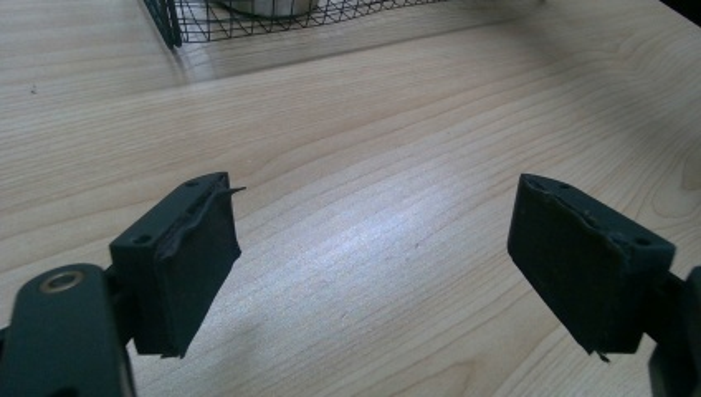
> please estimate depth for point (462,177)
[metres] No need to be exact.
0.20
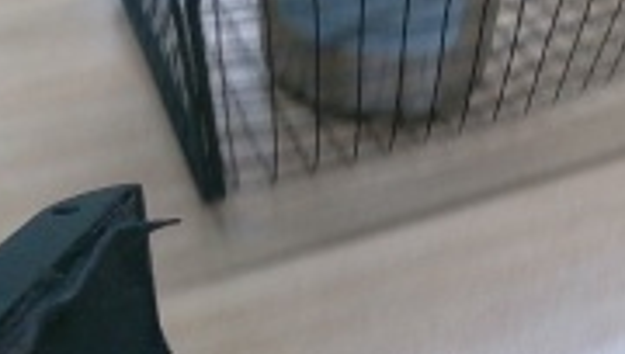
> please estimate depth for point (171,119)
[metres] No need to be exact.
0.27
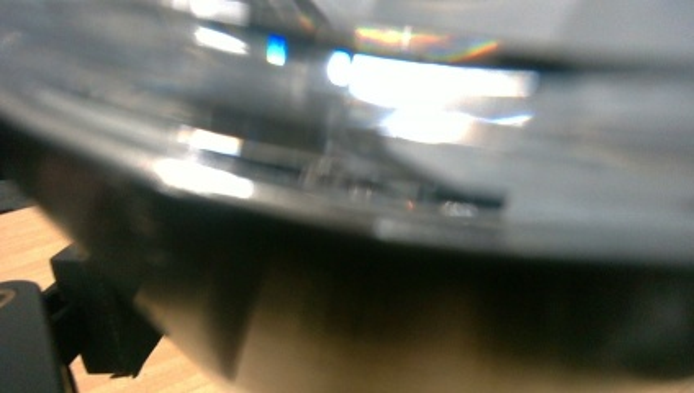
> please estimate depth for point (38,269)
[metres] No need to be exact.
0.34
